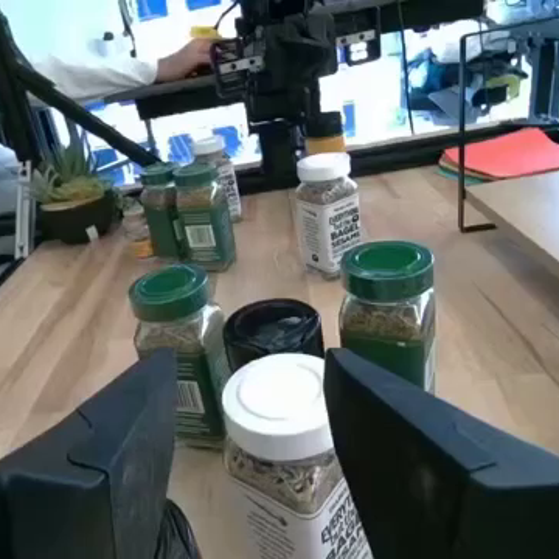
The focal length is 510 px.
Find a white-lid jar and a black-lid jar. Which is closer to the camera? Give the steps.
White-lid jar: at (288, 443), depth ≈ 16.2 cm
Black-lid jar: at (272, 333), depth ≈ 22.2 cm
Compare the depths: 16.2 < 22.2
Closer: white-lid jar
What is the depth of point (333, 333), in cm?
39.0
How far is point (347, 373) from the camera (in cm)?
9.1
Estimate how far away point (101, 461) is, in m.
0.060
